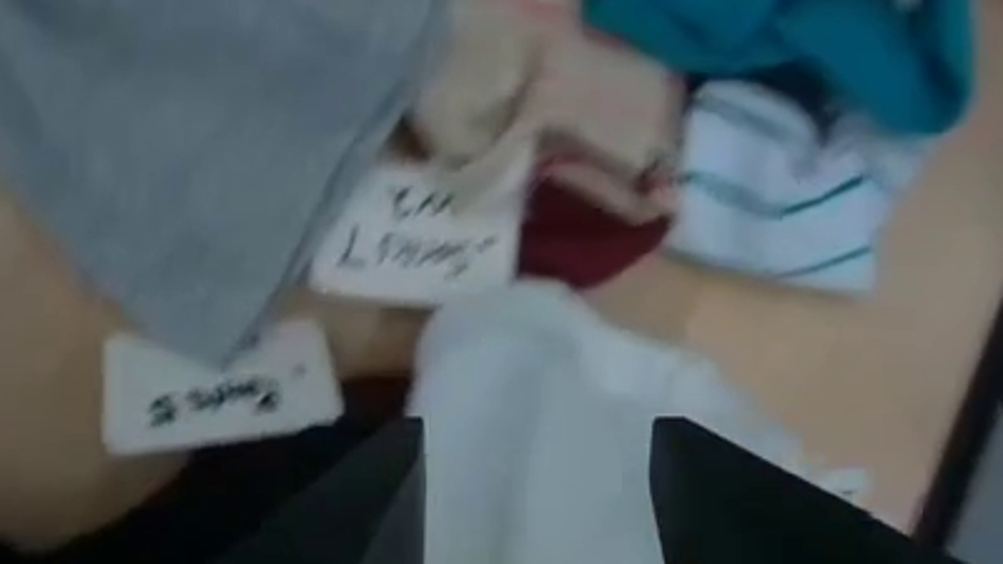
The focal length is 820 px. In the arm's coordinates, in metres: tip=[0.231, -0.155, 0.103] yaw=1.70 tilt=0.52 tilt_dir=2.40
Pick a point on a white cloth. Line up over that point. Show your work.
White cloth: at (788, 199)
Going straight down, the gripper lands at: (345, 381)
Offset right in the picture ≈ 0.132 m
Offset up in the picture ≈ 0.049 m
Picture right, in the arm's axes = (cos(yaw), sin(yaw)) = (cos(1.70), sin(1.70)) = (-0.129, 0.992)
Picture up, in the arm's axes = (-sin(yaw), cos(yaw)) = (-0.992, -0.129)
Move = offset right × picture right + offset up × picture up = 0.132 × (-0.129, 0.992) + 0.049 × (-0.992, -0.129) = (-0.066, 0.125) m
Goal = tip + move = (0.231, -0.155) + (-0.066, 0.125) = (0.165, -0.030) m
Distance to move = √((-0.066)² + 0.125²) = 0.141 m
Lined up to begin with (within 0.02 m)? 0.141 ≥ 0.02, so no
